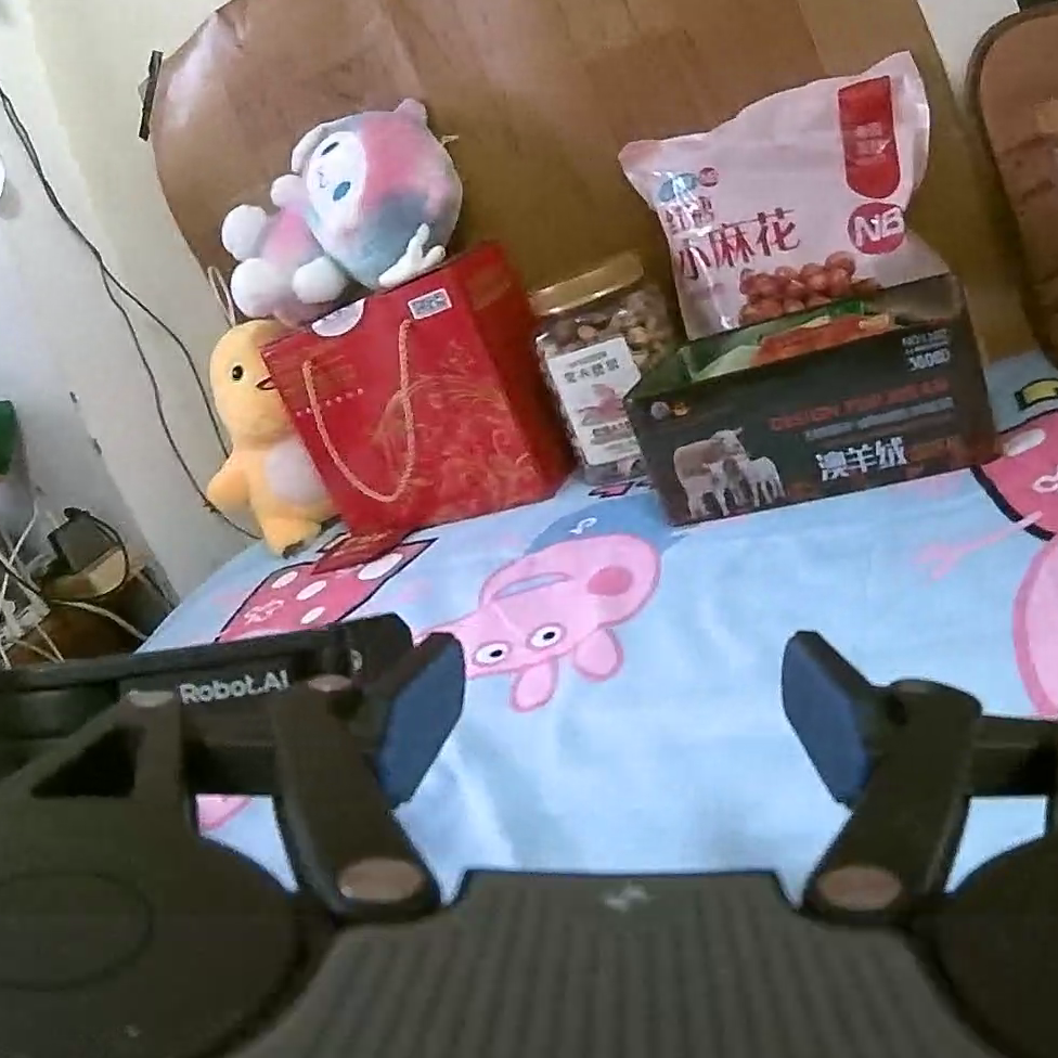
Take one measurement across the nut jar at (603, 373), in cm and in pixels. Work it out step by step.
Real size ≈ 9.7 cm
Edge pixels: (553, 393), (677, 346)
Apparent size = √((677 − 553)² + (393 − 346)²) = 133 px
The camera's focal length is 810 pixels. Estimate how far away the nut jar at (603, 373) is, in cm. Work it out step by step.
Depth = focal length × real size ÷ apparent size = 810 × 9.7 ÷ 133 = 59.1 cm
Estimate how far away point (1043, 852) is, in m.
0.055
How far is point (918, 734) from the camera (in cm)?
8.0
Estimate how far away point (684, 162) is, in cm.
57.3
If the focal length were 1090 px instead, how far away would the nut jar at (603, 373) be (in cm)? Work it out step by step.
Depth = focal length × real size ÷ apparent size = 1090 × 9.7 ÷ 133 = 79.5 cm
